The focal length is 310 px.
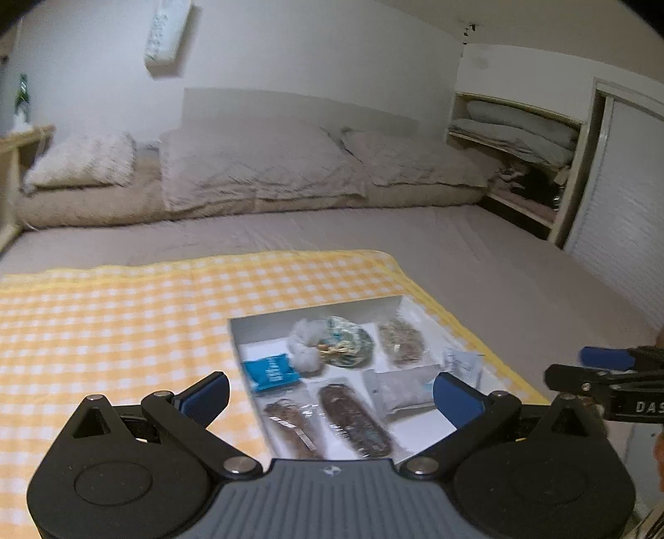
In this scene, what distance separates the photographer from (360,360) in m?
0.437

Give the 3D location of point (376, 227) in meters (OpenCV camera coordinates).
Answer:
(0.142, -0.245, 0.970)

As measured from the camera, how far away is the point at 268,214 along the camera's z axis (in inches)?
36.97

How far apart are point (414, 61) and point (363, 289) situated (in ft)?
4.541

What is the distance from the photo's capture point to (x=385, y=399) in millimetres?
367

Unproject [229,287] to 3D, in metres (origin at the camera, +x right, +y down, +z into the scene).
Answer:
(-0.196, -0.029, 0.569)

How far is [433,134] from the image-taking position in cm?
150.9

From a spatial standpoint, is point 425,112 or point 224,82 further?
point 425,112

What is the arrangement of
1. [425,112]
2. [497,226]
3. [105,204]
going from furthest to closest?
[425,112]
[497,226]
[105,204]

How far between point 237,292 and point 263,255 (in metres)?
0.155

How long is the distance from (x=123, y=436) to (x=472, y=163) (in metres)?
1.651

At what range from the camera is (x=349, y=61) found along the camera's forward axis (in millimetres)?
1087

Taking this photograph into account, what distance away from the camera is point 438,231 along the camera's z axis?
1034mm

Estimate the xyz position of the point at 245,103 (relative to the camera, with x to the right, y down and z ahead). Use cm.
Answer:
(-35.1, -81.6, 103.5)

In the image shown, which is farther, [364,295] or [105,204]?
[105,204]

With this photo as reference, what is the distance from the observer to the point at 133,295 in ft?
1.621

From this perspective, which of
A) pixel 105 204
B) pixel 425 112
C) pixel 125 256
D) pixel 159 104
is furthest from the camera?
pixel 425 112

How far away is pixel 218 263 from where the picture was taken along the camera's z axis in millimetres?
633

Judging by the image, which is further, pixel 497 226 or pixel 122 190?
pixel 497 226

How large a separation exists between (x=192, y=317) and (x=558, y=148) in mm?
1489

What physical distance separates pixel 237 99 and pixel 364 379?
46.73 inches

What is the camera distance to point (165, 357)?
1.307 feet

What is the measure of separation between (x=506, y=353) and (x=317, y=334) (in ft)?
1.221
